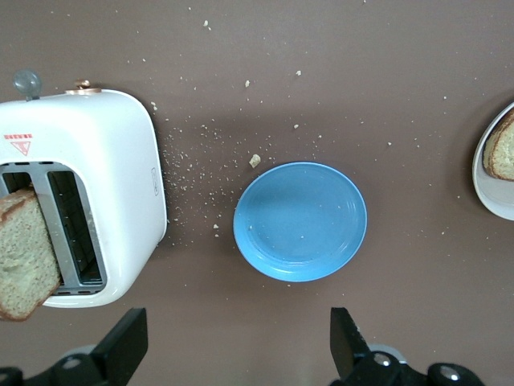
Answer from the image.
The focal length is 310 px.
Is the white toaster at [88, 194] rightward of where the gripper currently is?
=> No.
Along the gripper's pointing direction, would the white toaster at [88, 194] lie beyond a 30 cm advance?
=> No.
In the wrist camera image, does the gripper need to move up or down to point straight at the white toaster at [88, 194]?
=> Up.
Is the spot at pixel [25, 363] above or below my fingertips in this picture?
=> Below.
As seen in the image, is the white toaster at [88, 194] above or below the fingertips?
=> Above.
